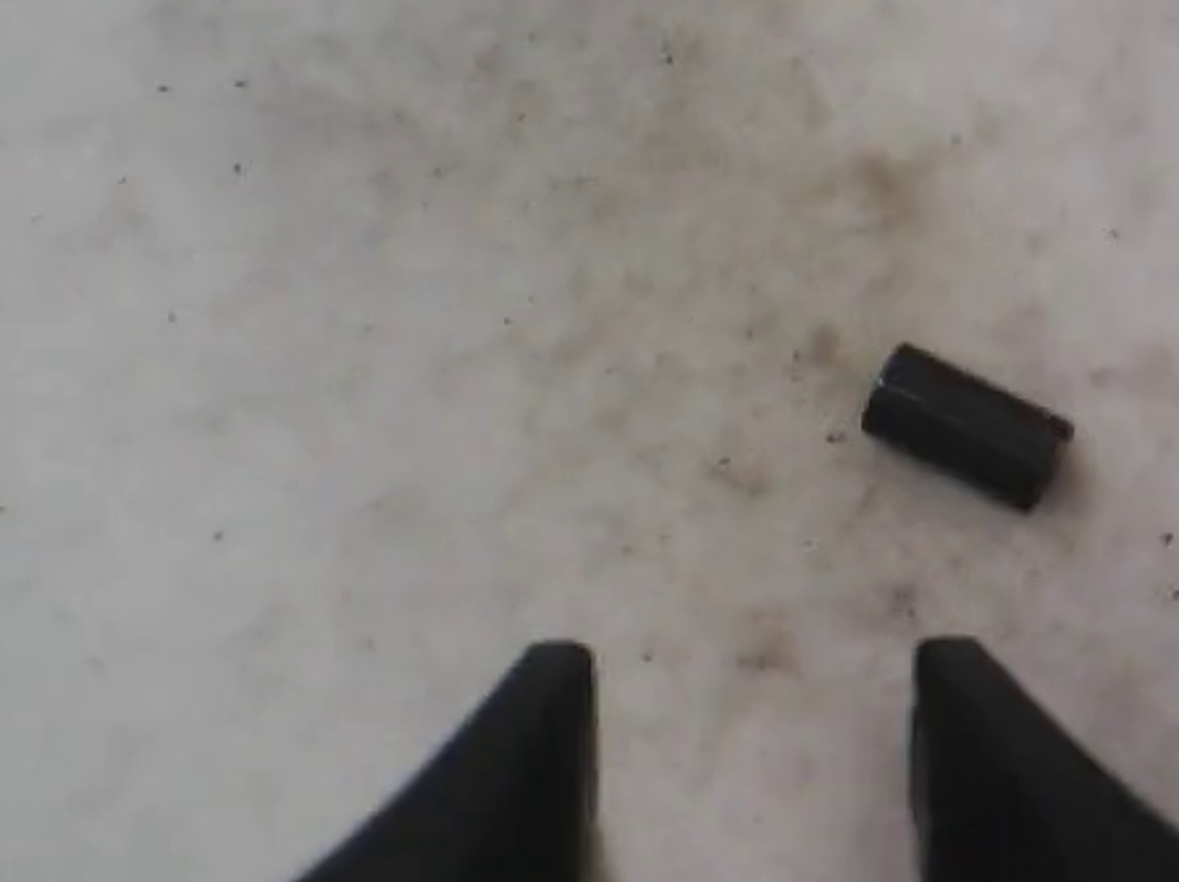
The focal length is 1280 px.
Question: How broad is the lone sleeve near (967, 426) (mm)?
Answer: 17 mm

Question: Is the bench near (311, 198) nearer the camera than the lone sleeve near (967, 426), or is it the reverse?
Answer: the lone sleeve

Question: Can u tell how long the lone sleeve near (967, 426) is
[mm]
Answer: 34 mm

